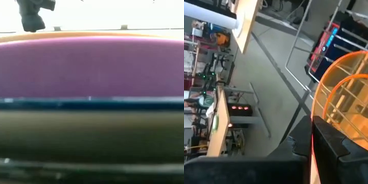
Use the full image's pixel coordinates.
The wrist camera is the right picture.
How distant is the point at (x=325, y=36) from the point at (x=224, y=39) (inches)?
189.9
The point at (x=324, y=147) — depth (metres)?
0.072
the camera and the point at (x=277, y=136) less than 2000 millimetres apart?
no
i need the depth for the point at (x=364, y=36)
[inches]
45.7
